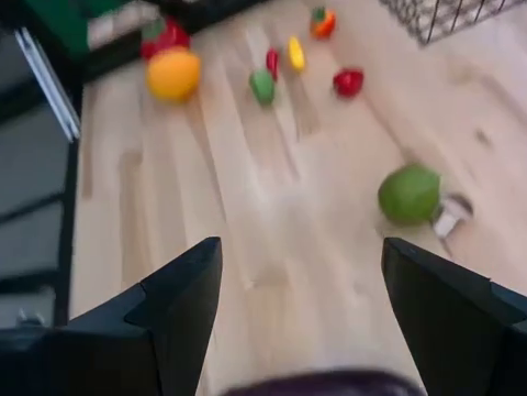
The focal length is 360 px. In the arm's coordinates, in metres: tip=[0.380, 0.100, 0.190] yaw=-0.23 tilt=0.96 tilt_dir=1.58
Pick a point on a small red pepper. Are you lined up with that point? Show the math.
Small red pepper: pixel (348, 80)
Spot straight below the gripper: (374, 354)
Offset right in the image ≈ 0.012 m (as if seen from straight overhead; perspective puts the point's pixel left of the landing spot)
Offset up in the image ≈ 0.273 m
Image right, in the arm's axes = (cos(yaw), sin(yaw)) = (cos(-0.23), sin(-0.23)) = (0.974, -0.228)
Image up, in the arm's axes = (-sin(yaw), cos(yaw)) = (0.228, 0.974)
Move = offset right × image right + offset up × image up = 0.012 × (0.974, -0.228) + 0.273 × (0.228, 0.974) = (0.074, 0.263) m
New position = tip + move = (0.380, 0.100) + (0.074, 0.263) = (0.454, 0.363) m
Distance to move = √(0.074² + 0.263²) = 0.273 m
Lined up (within 0.02 m)? 0.273 ≥ 0.02, so no
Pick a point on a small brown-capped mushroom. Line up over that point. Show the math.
Small brown-capped mushroom: pixel (456, 205)
Spot straight below the gripper: (374, 354)
Offset right in the image ≈ 0.080 m
Offset up in the image ≈ 0.104 m
Image right, in the arm's axes = (cos(yaw), sin(yaw)) = (cos(-0.23), sin(-0.23)) = (0.974, -0.228)
Image up, in the arm's axes = (-sin(yaw), cos(yaw)) = (0.228, 0.974)
Move = offset right × image right + offset up × image up = 0.080 × (0.974, -0.228) + 0.104 × (0.228, 0.974) = (0.102, 0.083) m
New position = tip + move = (0.380, 0.100) + (0.102, 0.083) = (0.482, 0.183) m
Distance to move = √(0.102² + 0.083²) = 0.132 m
Already lined up (within 0.02 m)? 0.132 ≥ 0.02, so no
